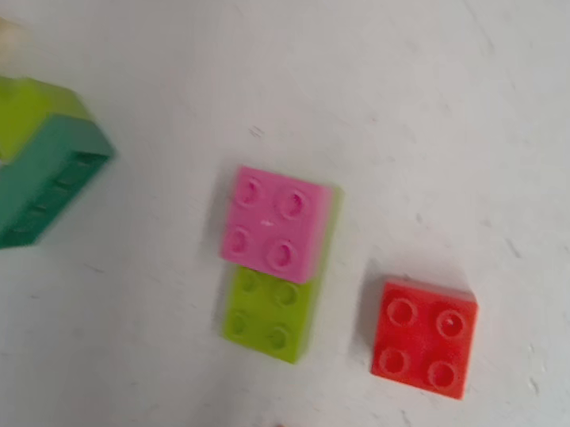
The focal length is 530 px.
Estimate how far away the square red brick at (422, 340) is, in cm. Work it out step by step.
True size ≈ 3.2 cm
Edges: (415, 387), (432, 286)
Size in pixels = √((432 - 415)² + (387 - 286)²) = 102 px
Depth = focal length · true size / size in pixels = 530 · 3.2 / 102 = 16.6 cm
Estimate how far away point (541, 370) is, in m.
0.182
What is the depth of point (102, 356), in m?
0.240
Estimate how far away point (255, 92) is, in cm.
21.7
